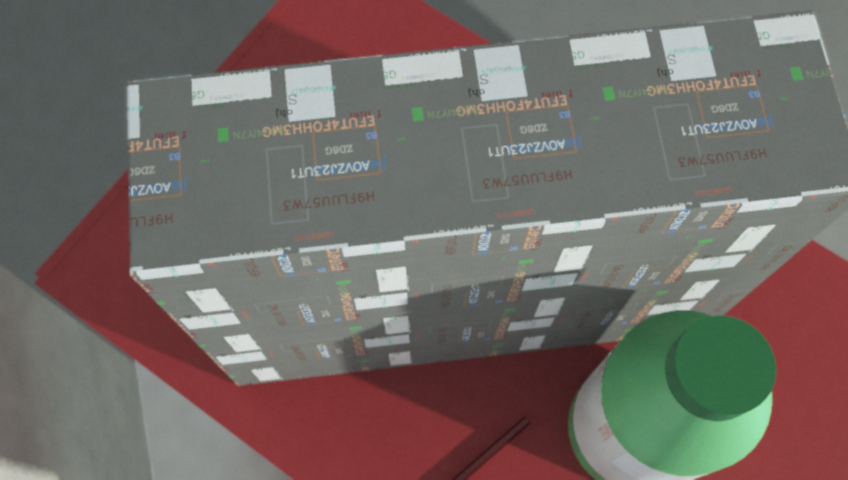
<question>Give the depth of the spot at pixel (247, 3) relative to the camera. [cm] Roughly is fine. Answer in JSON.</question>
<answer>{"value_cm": 178}</answer>
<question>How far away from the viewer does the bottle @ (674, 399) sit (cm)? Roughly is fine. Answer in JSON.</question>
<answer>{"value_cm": 29}</answer>
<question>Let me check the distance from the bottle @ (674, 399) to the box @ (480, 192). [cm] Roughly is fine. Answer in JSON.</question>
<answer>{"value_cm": 9}</answer>
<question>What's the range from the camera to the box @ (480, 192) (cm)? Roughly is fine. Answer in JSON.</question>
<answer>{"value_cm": 26}</answer>
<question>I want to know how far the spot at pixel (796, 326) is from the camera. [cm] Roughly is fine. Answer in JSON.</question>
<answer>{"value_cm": 42}</answer>
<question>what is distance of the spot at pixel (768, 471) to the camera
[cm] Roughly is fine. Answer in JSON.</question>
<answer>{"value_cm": 40}</answer>
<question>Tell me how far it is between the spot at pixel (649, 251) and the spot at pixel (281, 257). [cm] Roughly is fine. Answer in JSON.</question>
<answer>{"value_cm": 12}</answer>
